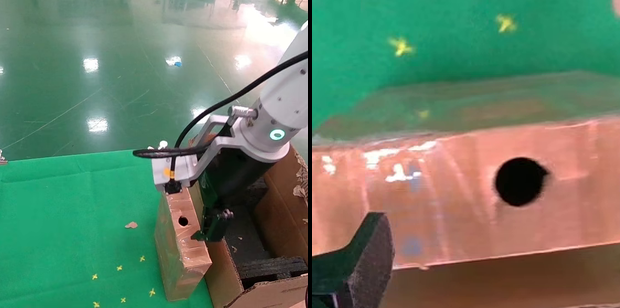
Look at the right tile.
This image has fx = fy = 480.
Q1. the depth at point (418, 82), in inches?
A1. 15.6 in.

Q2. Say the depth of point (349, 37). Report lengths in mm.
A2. 391 mm.

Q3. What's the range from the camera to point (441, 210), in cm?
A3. 18.8 cm.

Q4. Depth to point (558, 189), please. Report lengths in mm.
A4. 188 mm.

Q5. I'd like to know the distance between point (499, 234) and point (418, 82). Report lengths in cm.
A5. 22.8 cm.

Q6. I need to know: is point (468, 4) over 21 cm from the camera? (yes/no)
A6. Yes.

